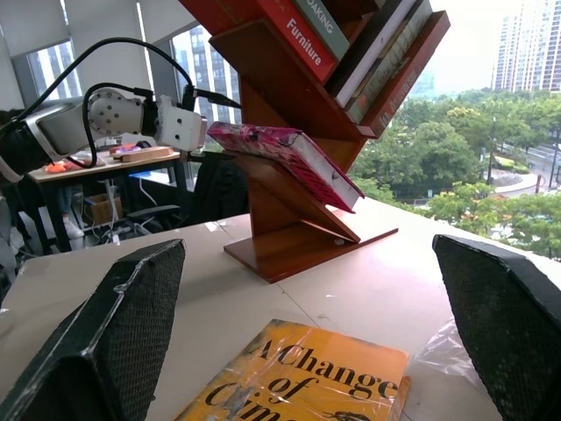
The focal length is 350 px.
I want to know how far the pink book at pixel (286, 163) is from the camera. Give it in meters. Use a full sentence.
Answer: From where the picture was taken, the pink book at pixel (286, 163) is about 0.443 metres away.
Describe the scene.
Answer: A slanted wooden bookshelf holding several books stands on a pale tabletop, with a robot arm reaching in from the left. Another book lies on the table in front, between two dark gripper fingers. Large windows behind show green trees and tall buildings.
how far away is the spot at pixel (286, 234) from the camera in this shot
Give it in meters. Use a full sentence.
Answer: The spot at pixel (286, 234) is at a depth of 0.674 metres.
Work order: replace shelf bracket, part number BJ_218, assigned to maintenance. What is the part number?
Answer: BJ_218
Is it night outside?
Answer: No, it's daylight.
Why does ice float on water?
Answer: Ice floats because it is less dense than liquid water.
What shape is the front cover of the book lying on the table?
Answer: It looks rectangular, though part of it is out of view.
